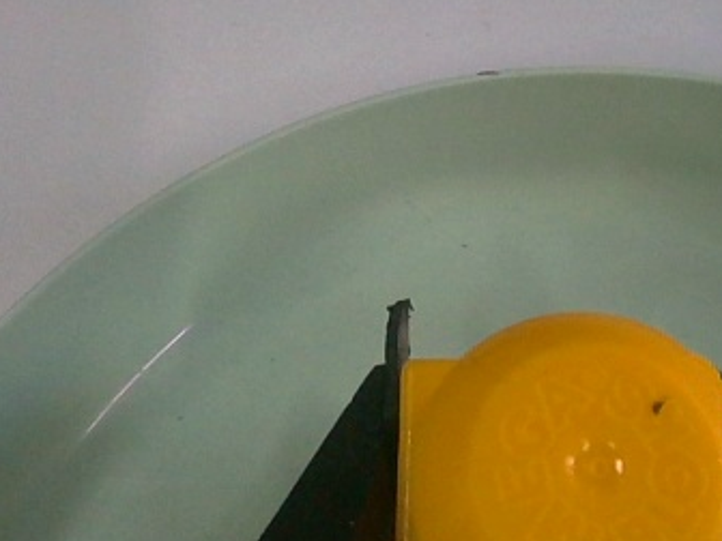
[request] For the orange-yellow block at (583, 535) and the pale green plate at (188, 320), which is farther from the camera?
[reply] the pale green plate
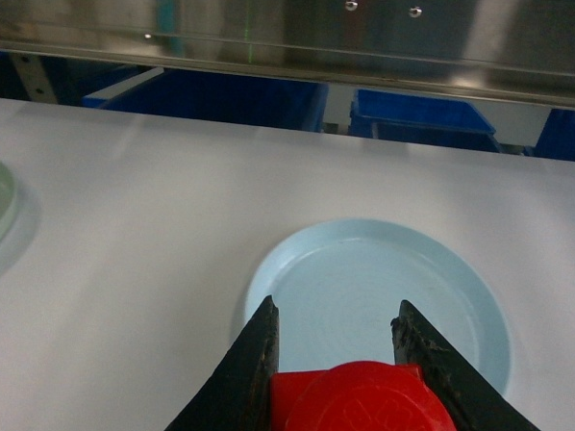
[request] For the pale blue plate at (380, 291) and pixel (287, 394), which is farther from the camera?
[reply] the pale blue plate at (380, 291)
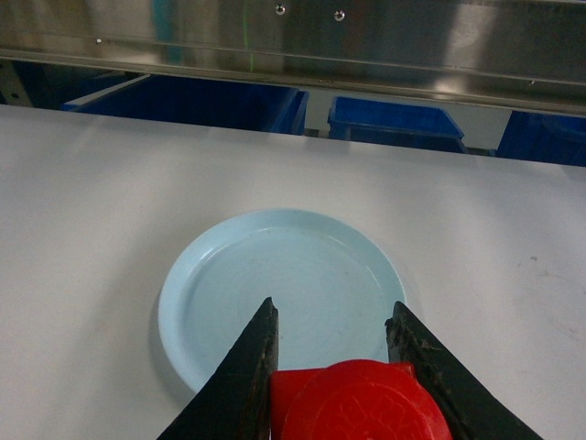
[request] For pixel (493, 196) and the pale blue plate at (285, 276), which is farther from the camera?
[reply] pixel (493, 196)
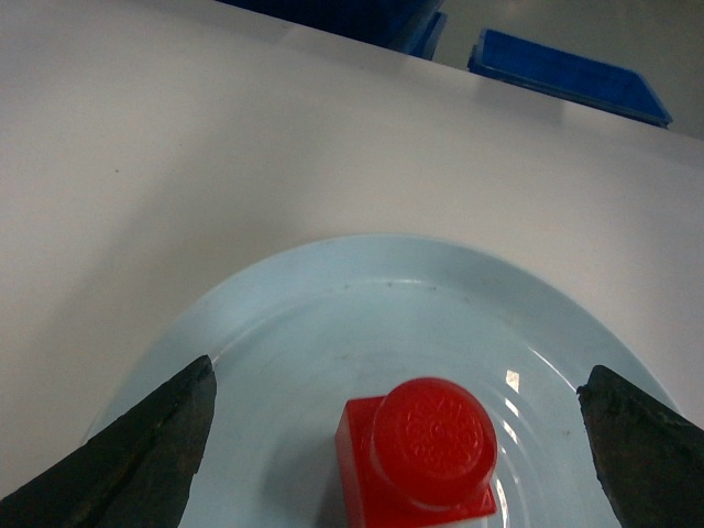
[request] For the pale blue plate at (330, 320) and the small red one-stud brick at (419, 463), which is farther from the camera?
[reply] the pale blue plate
